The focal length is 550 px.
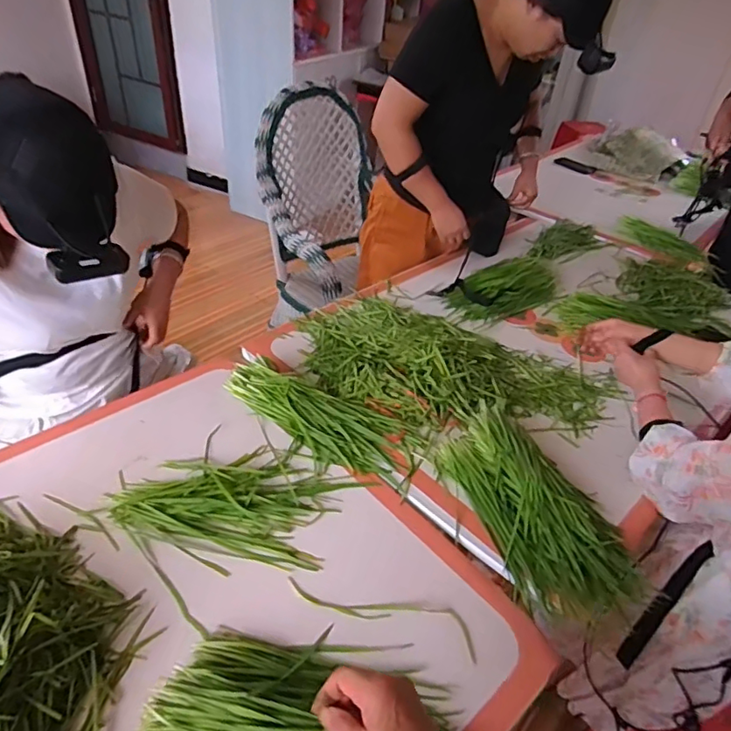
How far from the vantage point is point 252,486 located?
858mm

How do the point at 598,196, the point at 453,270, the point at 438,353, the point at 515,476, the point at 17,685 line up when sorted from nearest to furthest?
1. the point at 17,685
2. the point at 515,476
3. the point at 438,353
4. the point at 453,270
5. the point at 598,196

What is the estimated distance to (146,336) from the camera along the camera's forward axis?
1.155 meters

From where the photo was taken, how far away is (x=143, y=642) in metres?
0.680

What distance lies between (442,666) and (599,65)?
4.040 ft

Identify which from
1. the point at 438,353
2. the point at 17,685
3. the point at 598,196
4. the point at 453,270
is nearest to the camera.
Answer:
the point at 17,685

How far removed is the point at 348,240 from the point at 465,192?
0.772 meters

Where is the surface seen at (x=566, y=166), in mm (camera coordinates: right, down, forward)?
(902, -894, 2454)

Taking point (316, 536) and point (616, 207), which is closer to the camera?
point (316, 536)

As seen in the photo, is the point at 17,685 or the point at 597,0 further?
the point at 597,0

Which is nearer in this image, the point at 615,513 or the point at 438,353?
the point at 615,513

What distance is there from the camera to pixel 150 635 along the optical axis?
68.7 centimetres

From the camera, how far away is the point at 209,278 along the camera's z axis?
2849 mm

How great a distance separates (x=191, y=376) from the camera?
1106 mm

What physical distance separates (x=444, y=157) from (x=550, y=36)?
0.387m

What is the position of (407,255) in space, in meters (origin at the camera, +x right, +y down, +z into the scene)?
(0.121, -0.312, 1.555)

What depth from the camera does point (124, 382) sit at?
1.144 metres

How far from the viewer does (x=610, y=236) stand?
1.799 meters

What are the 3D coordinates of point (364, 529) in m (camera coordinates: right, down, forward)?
(-0.002, 0.246, 0.820)

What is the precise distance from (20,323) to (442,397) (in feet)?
2.468

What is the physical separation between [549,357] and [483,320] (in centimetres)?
17.9

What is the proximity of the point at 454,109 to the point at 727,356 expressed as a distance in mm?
902

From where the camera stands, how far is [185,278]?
9.215 ft
